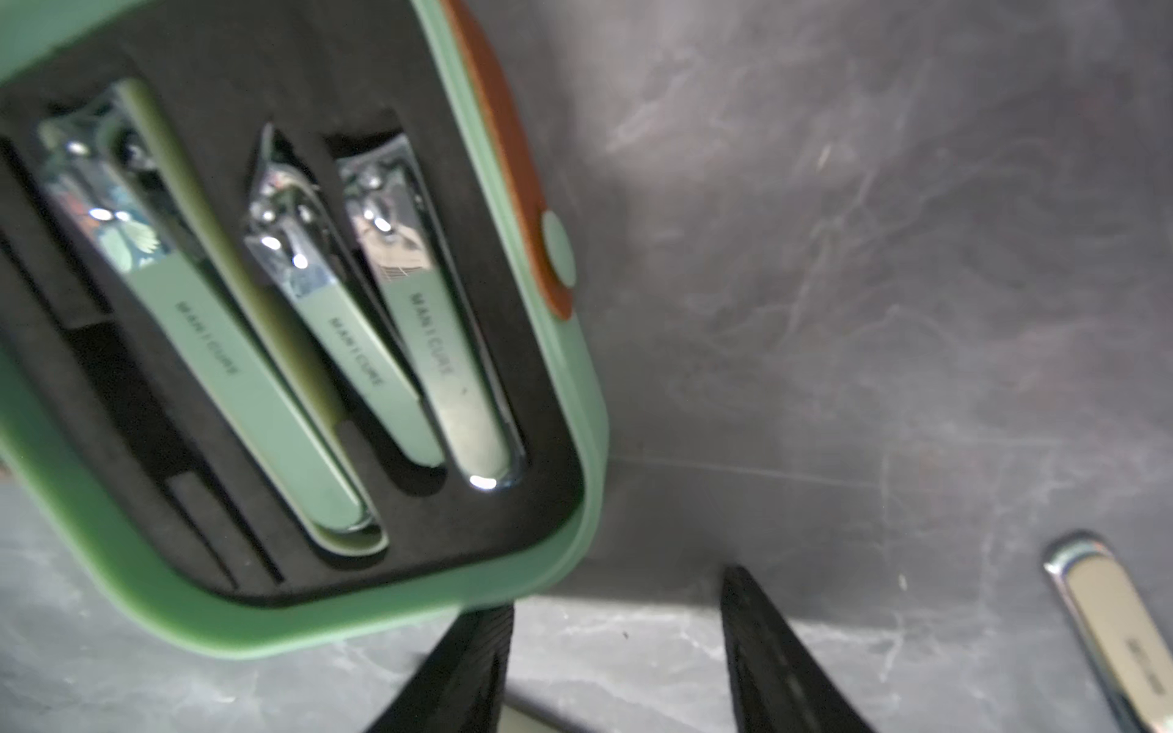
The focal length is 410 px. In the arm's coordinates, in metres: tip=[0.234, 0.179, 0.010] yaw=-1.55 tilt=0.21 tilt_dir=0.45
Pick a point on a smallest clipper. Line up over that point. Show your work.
Smallest clipper: pixel (291, 235)
Spot straight below the gripper: (599, 579)
Gap right in the picture ≈ -0.048 m
Gap up in the picture ≈ 0.074 m
Picture right, in the arm's axes = (cos(yaw), sin(yaw)) = (cos(-1.55), sin(-1.55)) = (0.021, -1.000)
Picture up, in the arm's axes = (-sin(yaw), cos(yaw)) = (1.000, 0.021)
Move = gap right × picture right + gap up × picture up = -0.048 × (0.021, -1.000) + 0.074 × (1.000, 0.021) = (0.073, 0.050) m
New position = tip + move = (0.234, 0.179) + (0.073, 0.050) = (0.307, 0.229) m
Length of the move = √(0.073² + 0.050²) = 0.088 m
Lined up before the move (within 0.02 m)? 0.088 ≥ 0.02, so no
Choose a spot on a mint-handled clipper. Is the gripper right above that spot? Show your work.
Mint-handled clipper: pixel (388, 207)
Spot straight below the gripper: (599, 579)
Gap right in the picture ≈ -0.032 m
Gap up in the picture ≈ 0.079 m
Picture right, in the arm's axes = (cos(yaw), sin(yaw)) = (cos(-1.55), sin(-1.55)) = (0.021, -1.000)
Picture up, in the arm's axes = (-sin(yaw), cos(yaw)) = (1.000, 0.021)
Move = gap right × picture right + gap up × picture up = -0.032 × (0.021, -1.000) + 0.079 × (1.000, 0.021) = (0.078, 0.034) m
New position = tip + move = (0.234, 0.179) + (0.078, 0.034) = (0.312, 0.213) m
Length of the move = √(0.078² + 0.034²) = 0.085 m
Lined up (within 0.02 m)? 0.085 ≥ 0.02, so no
